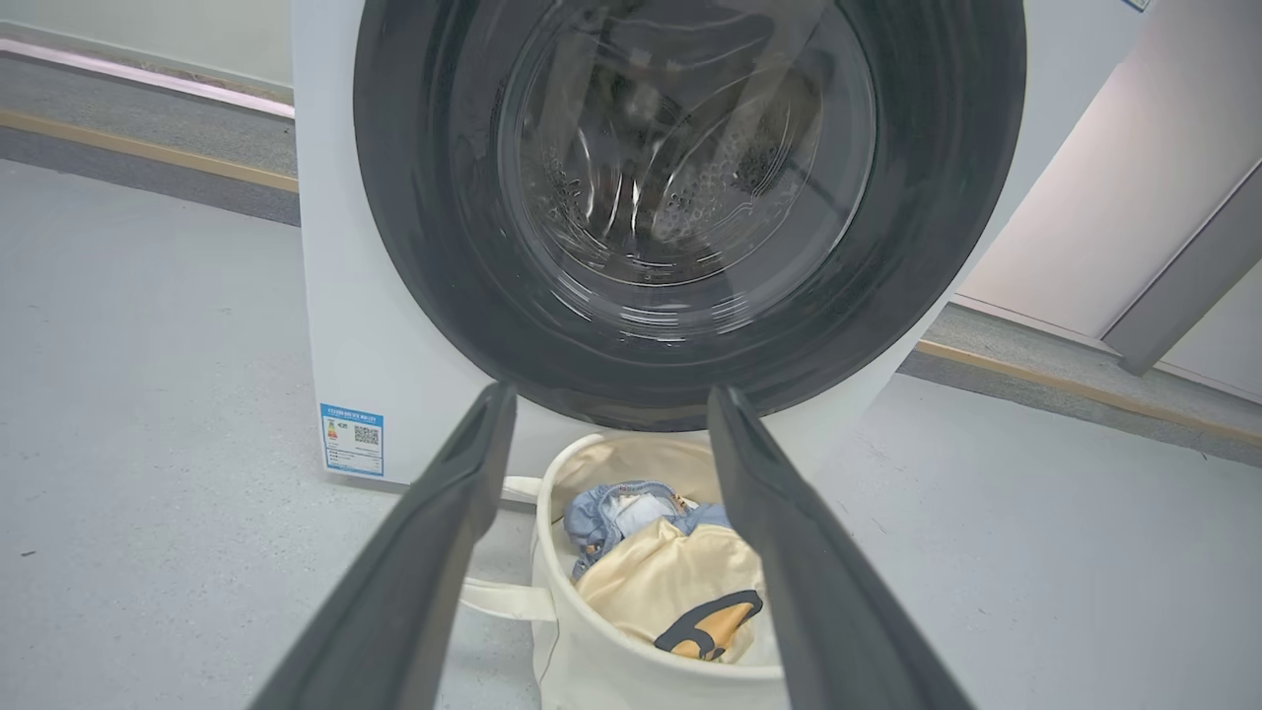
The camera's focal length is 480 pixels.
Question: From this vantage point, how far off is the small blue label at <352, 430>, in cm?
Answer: roughly 53.7 cm

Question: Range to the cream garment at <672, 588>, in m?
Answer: roughly 0.405 m

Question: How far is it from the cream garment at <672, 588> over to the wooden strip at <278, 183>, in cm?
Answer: roughly 116.2 cm

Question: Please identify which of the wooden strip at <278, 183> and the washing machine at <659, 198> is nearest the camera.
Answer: the washing machine

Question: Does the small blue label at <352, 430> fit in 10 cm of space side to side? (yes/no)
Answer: yes

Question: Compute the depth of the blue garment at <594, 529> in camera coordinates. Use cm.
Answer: roughly 47.3 cm

